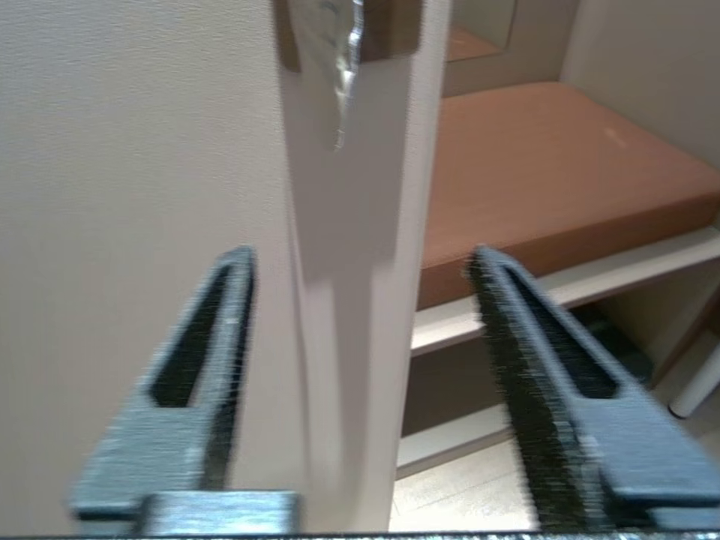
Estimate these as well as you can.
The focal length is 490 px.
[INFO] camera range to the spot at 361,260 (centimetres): 38.2
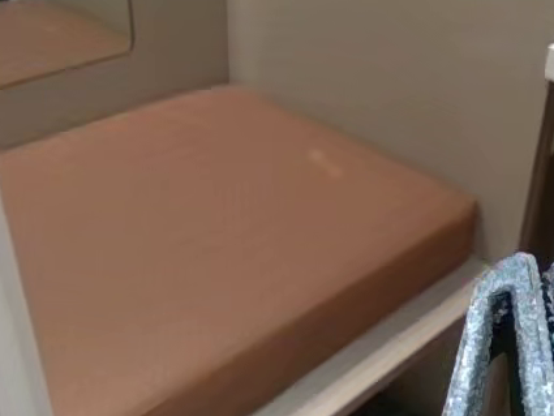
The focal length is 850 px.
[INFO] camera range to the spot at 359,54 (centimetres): 106.9
